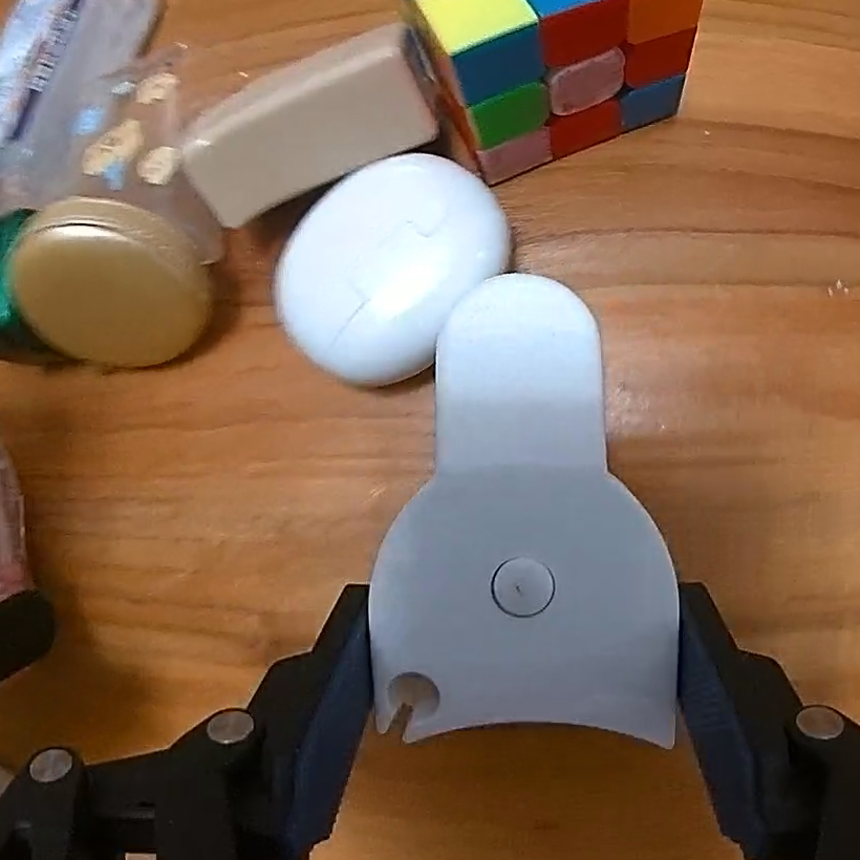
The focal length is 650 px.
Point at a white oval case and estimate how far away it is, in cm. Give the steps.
Pixel: (392, 269)
Edges: (309, 359), (466, 171)
Apparent span = √((466 - 309)² + (359 - 171)²) = 245 px
Physical span ≈ 5.1 cm
Depth = focal length · physical span / apparent span = 650 · 5.1 / 245 = 13.5 cm
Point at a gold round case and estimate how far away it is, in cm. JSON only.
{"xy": [109, 295], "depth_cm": 12.0}
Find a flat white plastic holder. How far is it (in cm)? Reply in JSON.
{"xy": [518, 520], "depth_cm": 10.7}
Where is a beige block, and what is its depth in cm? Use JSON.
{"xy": [314, 132], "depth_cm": 12.4}
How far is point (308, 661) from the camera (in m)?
0.092
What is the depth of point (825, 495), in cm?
13.6
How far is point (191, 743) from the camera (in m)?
0.070
